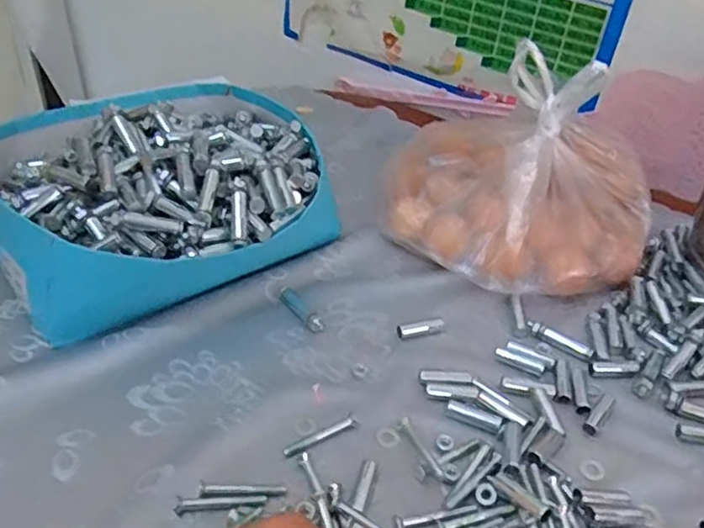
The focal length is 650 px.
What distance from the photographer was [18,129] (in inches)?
22.85

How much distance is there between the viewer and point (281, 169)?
53.2cm

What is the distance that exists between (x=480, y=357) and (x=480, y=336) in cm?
2.2

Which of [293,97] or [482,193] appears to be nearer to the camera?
[482,193]

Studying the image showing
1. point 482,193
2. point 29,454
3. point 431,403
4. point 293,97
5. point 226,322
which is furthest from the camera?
point 293,97

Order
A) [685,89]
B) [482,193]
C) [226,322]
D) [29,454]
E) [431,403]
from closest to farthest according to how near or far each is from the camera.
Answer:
[29,454], [431,403], [226,322], [482,193], [685,89]

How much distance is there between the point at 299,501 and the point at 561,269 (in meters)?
0.304

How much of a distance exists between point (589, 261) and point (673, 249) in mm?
106

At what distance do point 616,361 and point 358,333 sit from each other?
0.206 metres

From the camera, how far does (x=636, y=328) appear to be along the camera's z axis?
549 mm

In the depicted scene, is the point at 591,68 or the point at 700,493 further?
the point at 591,68

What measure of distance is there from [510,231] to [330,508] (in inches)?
10.96

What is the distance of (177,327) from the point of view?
0.519 meters

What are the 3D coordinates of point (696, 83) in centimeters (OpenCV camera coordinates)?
(36.1, -18.9, 68.2)

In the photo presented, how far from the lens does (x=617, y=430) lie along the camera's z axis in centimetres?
46.8

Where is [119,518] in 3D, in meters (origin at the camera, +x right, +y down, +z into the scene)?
(-0.141, 0.155, 0.395)

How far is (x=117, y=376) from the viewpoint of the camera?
1.568ft

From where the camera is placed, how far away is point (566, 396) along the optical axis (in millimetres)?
485

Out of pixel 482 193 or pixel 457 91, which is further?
pixel 457 91

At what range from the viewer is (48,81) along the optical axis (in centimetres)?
128.9

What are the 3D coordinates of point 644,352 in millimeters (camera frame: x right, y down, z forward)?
(236, 72, 524)

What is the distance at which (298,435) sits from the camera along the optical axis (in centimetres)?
44.6

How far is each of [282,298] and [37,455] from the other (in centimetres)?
21.8
